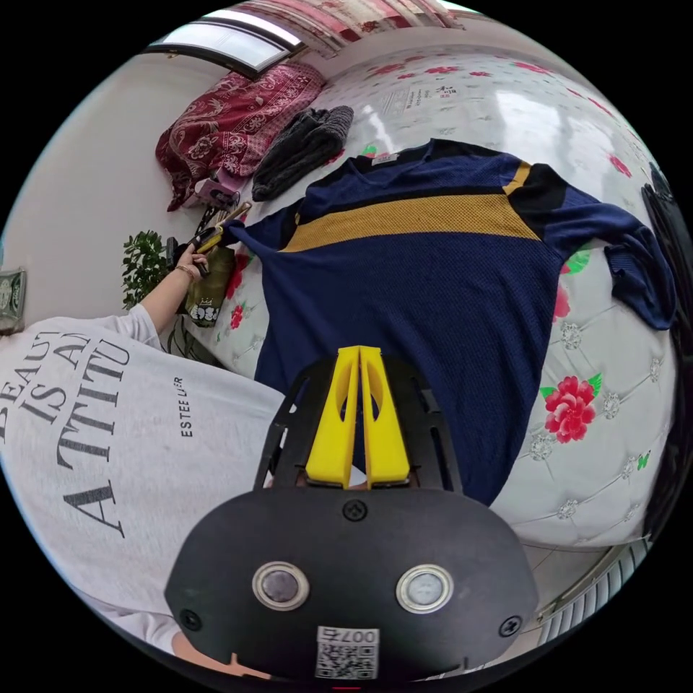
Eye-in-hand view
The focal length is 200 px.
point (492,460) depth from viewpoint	0.23 m
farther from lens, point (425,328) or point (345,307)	Point (345,307)
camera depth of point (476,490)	0.24 m
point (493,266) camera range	0.26 m
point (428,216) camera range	0.32 m
